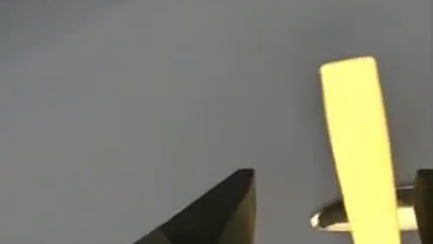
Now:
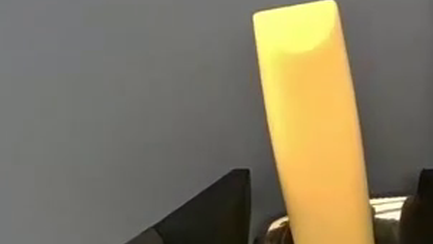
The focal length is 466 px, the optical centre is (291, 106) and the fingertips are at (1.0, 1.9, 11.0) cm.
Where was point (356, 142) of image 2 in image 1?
[387, 154]
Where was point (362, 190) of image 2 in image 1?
[391, 187]
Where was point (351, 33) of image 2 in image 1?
[383, 76]
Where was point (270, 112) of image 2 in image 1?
[331, 134]
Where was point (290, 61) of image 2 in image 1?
[345, 101]
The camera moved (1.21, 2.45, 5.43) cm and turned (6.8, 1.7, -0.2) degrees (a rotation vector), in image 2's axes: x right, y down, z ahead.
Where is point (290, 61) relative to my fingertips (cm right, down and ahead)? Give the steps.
In image 1: (345, 101)
Lens distortion: small
Corrected for the turn = (345, 101) rotated by (-6.8, -1.7, 0.2) degrees = (331, 157)
Disparity in y = 157 - 61 = 96 px
Pixels from centre = 157 - 106 = 51 px
Depth = (focal length * move down - pixels from centre * move ahead) / disparity = (466 * 2.45 - 51 * 5.43) / 96 = (1141.7 - 276.93) / 96 = 864.77 / 96 = 9.0 cm
Right of the camera = (x - centre x) * depth / focal length = (290 - 291) * 9.0 / 466 = 0.0 cm
Down from the camera = (y - centre y) * depth / focal length = (61 - 106) * 9.0 / 466 = -0.9 cm
From the fingertips = (right, down, depth) - fingertips = (0.0, -0.9, 9.0) - (1.0, 1.9, 11.0) = (-1.0, -2.8, -2.0) cm
If I closed now, would that point be between the fingertips? no
